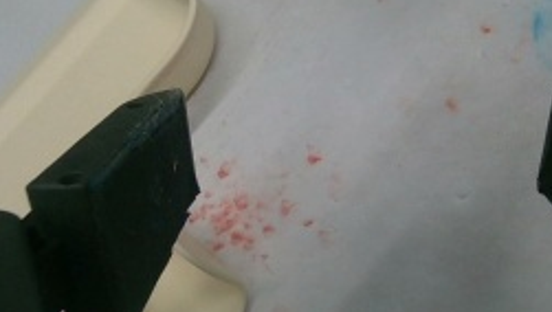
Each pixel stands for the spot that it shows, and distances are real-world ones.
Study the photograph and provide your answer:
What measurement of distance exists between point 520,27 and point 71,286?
139 millimetres

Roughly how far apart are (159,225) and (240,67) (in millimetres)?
106

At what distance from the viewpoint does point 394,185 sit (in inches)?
5.40

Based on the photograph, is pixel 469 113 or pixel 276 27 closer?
pixel 469 113

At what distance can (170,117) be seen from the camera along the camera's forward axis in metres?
0.099

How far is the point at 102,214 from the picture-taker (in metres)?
0.074

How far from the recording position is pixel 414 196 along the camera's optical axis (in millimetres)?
133

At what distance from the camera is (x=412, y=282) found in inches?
4.84

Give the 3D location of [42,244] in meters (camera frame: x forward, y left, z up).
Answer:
(0.076, 0.034, -0.013)

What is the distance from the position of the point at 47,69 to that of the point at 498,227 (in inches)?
8.24

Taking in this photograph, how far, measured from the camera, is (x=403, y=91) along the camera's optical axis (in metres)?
0.150

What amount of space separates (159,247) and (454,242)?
2.97 inches

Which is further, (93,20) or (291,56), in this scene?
(93,20)

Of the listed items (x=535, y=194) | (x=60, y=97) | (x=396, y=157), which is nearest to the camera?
(x=535, y=194)

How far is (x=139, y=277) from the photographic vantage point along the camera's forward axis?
0.275ft

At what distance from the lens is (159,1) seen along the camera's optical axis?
0.219m

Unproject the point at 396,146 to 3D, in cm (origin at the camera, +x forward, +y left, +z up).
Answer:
(14.2, -3.7, 0.3)
